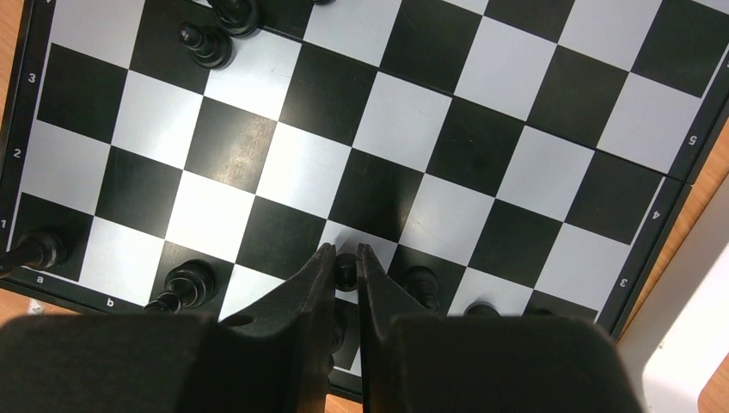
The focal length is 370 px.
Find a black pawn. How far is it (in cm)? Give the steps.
Position in the image: (205, 40)
Endpoints: (184, 22), (225, 63)
Size in pixels = sqrt((225 - 184)**2 + (63 - 22)**2) = 58 px
Physical size ~ 2.1 cm
Depth = focal length * physical size / size in pixels = 370 * 2.1 / 58 = 13.4 cm
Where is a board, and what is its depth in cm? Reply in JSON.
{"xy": [477, 135], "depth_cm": 15.0}
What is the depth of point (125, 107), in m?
0.15
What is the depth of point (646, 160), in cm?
15.2
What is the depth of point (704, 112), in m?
0.15
